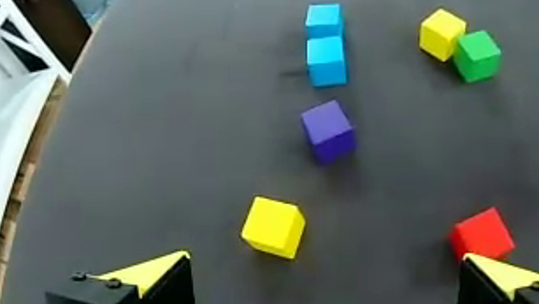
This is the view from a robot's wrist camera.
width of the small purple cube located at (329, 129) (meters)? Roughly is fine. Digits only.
0.03
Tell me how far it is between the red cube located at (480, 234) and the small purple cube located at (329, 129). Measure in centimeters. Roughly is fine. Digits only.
13
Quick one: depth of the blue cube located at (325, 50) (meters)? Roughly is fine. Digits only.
0.31
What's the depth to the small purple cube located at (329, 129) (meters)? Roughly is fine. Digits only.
0.27
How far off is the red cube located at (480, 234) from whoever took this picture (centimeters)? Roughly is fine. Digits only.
21
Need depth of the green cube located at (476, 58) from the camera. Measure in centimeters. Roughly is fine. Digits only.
28
